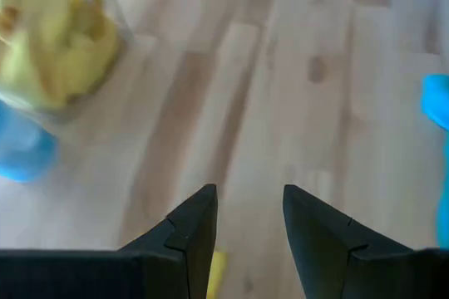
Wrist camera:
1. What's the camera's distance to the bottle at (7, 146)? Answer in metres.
0.226 m
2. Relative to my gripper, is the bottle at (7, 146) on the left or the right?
left
